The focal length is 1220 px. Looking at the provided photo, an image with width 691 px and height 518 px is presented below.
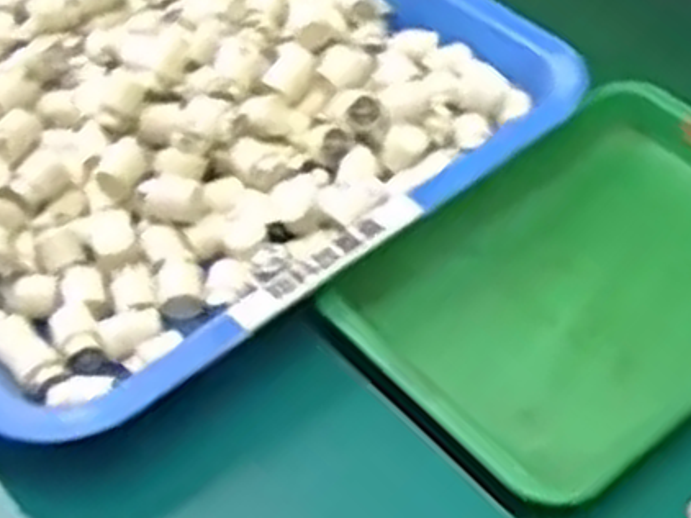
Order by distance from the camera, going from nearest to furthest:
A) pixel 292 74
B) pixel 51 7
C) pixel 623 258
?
pixel 623 258 → pixel 292 74 → pixel 51 7

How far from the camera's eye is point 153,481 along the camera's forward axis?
0.524 m

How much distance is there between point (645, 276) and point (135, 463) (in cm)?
24.0

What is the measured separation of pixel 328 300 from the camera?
0.540 meters

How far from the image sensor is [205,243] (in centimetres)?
58.6

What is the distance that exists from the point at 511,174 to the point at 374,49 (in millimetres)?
112

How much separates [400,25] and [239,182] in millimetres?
149

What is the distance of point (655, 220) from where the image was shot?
57.2cm

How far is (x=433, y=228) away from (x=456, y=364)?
0.323ft

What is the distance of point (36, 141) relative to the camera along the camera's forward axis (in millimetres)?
639

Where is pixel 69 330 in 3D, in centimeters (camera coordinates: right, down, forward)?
(-12.4, 3.2, 55.7)

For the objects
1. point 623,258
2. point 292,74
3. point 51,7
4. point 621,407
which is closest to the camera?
point 621,407

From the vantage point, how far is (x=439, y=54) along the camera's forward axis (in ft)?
2.191

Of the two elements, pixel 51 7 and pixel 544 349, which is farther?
pixel 51 7

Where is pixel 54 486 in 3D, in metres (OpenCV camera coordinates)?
(-0.120, 0.094, 0.518)

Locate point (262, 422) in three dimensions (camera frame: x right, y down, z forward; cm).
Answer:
(-3.5, 7.0, 53.0)

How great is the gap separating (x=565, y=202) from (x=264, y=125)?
156mm

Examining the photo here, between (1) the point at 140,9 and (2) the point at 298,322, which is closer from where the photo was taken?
(2) the point at 298,322

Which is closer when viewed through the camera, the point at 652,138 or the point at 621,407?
the point at 621,407

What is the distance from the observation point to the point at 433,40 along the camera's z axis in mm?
676

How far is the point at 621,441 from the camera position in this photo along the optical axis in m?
0.491

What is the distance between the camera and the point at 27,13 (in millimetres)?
732

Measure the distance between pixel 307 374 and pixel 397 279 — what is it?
0.073m
